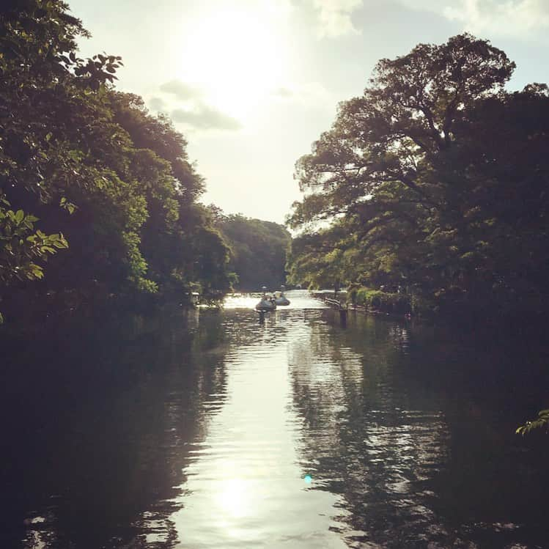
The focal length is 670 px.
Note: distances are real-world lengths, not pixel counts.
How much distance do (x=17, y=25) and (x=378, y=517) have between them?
12256mm

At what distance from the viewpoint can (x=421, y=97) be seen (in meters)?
45.3

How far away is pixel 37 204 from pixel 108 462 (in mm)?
18022

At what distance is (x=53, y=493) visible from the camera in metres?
12.1

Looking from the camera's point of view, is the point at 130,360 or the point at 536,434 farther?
the point at 130,360

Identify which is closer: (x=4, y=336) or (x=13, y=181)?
(x=13, y=181)

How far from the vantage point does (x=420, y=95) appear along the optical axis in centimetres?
4531

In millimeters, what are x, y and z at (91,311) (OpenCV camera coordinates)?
(-11608, 2331, 42469)

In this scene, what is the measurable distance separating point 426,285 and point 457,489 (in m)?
38.6

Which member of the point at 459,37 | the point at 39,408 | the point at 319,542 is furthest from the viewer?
the point at 459,37

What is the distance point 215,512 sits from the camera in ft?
36.3

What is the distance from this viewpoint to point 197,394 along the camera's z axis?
74.1ft

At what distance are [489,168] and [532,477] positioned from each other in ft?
89.9

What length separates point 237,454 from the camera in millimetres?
14852

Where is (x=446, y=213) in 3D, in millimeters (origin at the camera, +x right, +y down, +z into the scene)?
(10355, -3673, 40312)

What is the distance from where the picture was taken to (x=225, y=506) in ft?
37.2

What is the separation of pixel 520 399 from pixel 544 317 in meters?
16.6

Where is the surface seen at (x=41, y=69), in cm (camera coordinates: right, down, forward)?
(-568, -500, 1627)

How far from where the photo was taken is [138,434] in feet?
55.3

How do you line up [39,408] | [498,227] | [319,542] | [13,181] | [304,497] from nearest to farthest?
[319,542] < [304,497] < [13,181] < [39,408] < [498,227]

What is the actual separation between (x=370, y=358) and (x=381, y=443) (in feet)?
54.9

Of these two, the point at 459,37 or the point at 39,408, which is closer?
the point at 39,408

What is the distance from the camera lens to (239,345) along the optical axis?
3947 cm
